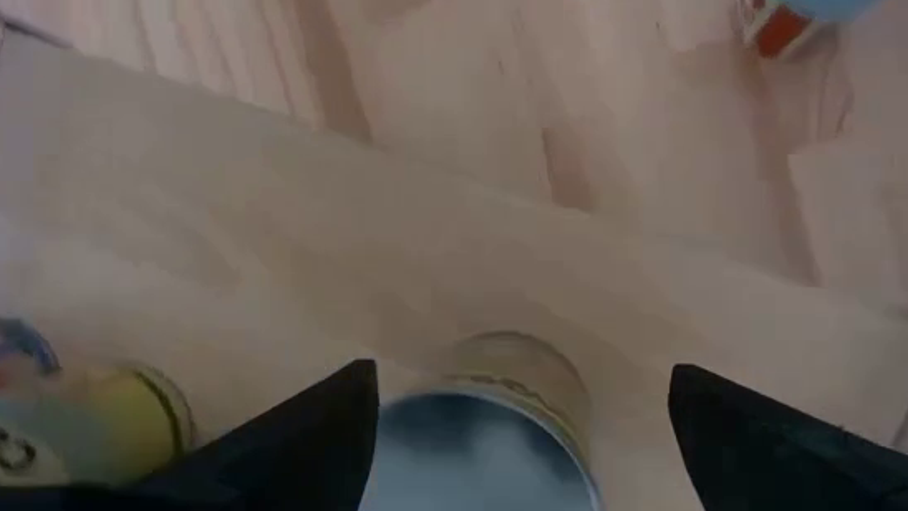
Measure how far the can at 476,495 sits above or below the gripper's centerline in the wrist view. Reply in plain English. -> The vertical component of the can at 476,495's offset from the gripper axis, in the wrist image, is 0.9 inches down.
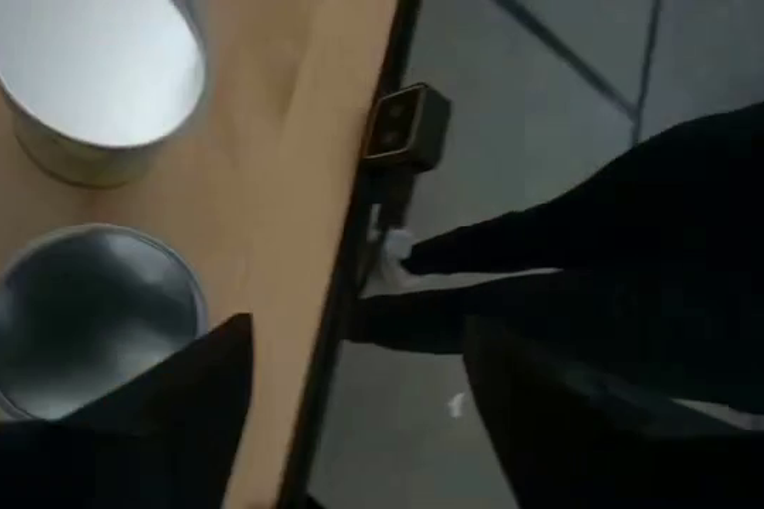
Measure how far the white-topped can at 95,64 sits above or below the gripper's centerline in the wrist view. Reply in plain English. -> The vertical component of the white-topped can at 95,64's offset from the gripper axis, in the wrist image, is 2.5 inches up.
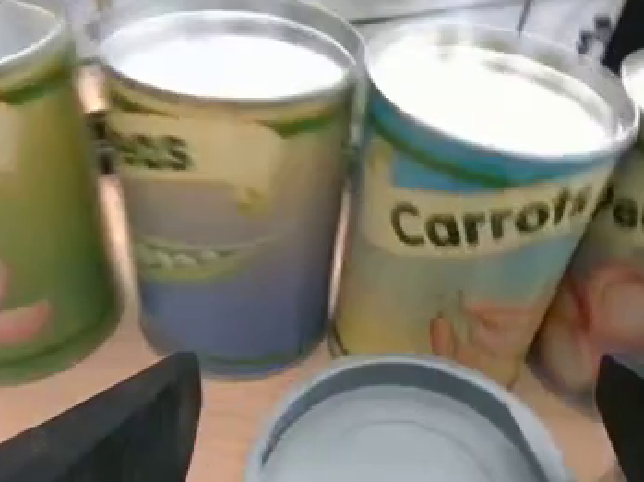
Measure how far the grey-topped can at 410,479 sits above or below the gripper's centerline in the wrist view. Reply in plain English. -> The vertical component of the grey-topped can at 410,479's offset from the gripper axis, in the wrist image, is 0.9 inches down.
